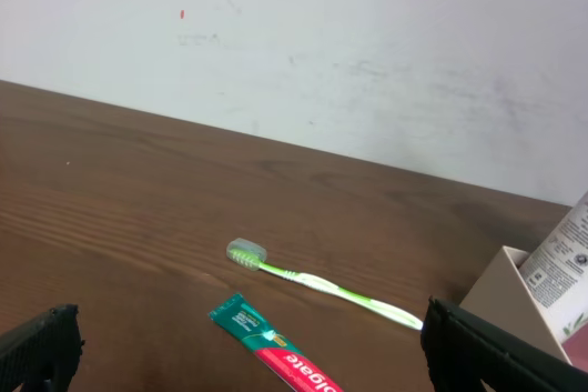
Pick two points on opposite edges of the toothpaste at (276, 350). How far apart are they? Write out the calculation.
Real size ≈ 2.2 cm
Endpoints: (265, 362), (286, 340)
Size in the image = √((286 − 265)² + (362 − 340)²) = 30 px
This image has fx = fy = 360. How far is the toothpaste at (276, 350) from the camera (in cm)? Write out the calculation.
Distance from the camera = focal length × real size ÷ size in the image = 360 × 2.2 ÷ 30 = 26.4 cm
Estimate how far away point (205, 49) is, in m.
0.567
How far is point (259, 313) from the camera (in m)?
0.292
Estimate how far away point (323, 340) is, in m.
0.294
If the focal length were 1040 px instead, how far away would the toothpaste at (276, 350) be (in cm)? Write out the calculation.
Distance from the camera = focal length × real size ÷ size in the image = 1040 × 2.2 ÷ 30 = 76.3 cm
